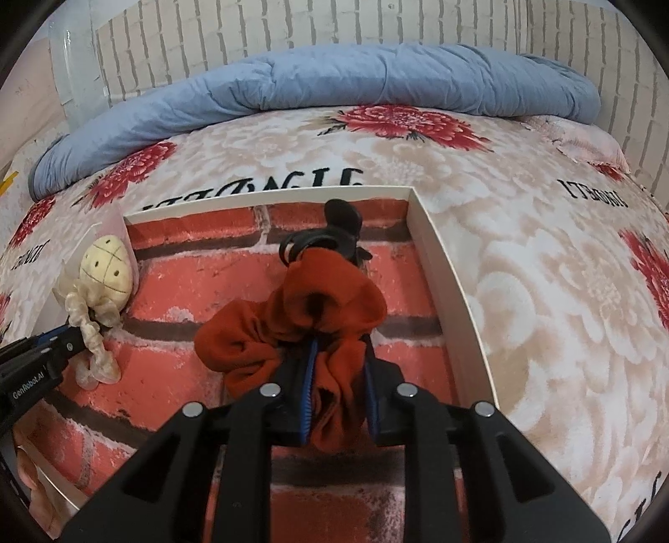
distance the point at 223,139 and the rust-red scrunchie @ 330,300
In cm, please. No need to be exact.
43 centimeters
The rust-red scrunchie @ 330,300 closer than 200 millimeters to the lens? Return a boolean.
true
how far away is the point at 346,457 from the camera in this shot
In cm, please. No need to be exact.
10 centimeters
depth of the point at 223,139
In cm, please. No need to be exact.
38 centimeters
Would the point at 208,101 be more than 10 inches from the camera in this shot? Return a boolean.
true
